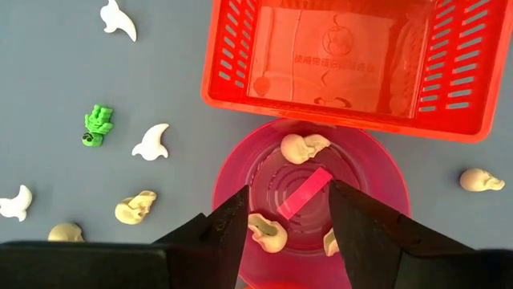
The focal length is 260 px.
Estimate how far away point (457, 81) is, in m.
0.15
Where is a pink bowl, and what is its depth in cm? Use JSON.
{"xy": [377, 173], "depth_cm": 17.0}
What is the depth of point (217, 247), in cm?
5.9
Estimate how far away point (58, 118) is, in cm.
22.5
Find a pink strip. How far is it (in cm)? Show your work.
Position in the image: (304, 193)
Opposite edges: (282, 215), (327, 171)
Size in pixels = √((327 - 282)² + (215 - 171)²) = 63 px
Real size ≈ 4.8 cm
Distance from the camera = focal length × real size / size in pixels = 260 × 4.8 / 63 = 19.8 cm
